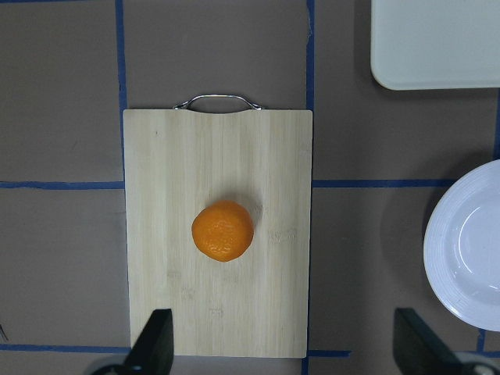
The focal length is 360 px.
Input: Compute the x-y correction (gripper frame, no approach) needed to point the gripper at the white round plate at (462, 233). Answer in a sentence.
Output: The gripper should go 25 cm right and 3 cm down.
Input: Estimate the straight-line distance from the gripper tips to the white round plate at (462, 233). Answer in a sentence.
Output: The white round plate is 39 cm away.
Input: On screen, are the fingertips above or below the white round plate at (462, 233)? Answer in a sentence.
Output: In the image, the fingertips are below the white round plate at (462, 233).
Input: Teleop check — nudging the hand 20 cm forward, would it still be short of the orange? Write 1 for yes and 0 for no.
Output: 1
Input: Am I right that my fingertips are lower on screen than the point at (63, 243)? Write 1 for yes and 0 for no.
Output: 1.
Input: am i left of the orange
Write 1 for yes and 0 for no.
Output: 0
